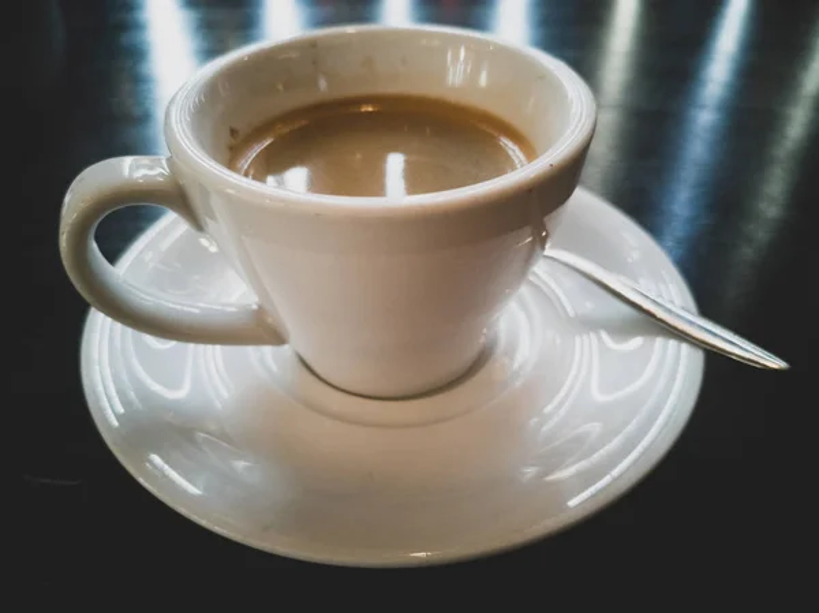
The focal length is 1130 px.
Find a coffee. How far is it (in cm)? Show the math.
Position in the image: (380, 148)
Endpoints: (232, 150), (530, 145)
Size in the image = sqrt((530 - 232)^2 + (150 - 145)^2) = 298 px
Actual size: about 7.4 cm
Depth = focal length * actual size / size in the image = 1130 * 7.4 / 298 = 28.1 cm
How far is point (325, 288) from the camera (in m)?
0.21
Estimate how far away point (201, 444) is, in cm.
22.7
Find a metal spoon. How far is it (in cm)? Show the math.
Position in the image: (672, 313)
Endpoints: (543, 250), (786, 367)
Size in the image = sqrt((786 - 543)^2 + (367 - 250)^2) = 270 px
Actual size: about 6.0 cm
Depth = focal length * actual size / size in the image = 1130 * 6.0 / 270 = 25.1 cm
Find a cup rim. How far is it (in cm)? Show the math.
Position in the image: (382, 205)
Endpoints: (169, 139), (591, 135)
Size in the image = sqrt((591 - 169)^2 + (139 - 135)^2) = 422 px
Actual size: about 7.8 cm
Depth = focal length * actual size / size in the image = 1130 * 7.8 / 422 = 20.9 cm
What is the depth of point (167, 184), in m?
0.22
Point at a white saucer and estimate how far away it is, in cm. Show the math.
Position in the image: (415, 452)
Endpoints: (104, 436), (694, 392)
Size in the image = sqrt((694 - 104)^2 + (436 - 392)^2) = 592 px
Actual size: about 12.2 cm
Depth = focal length * actual size / size in the image = 1130 * 12.2 / 592 = 23.3 cm
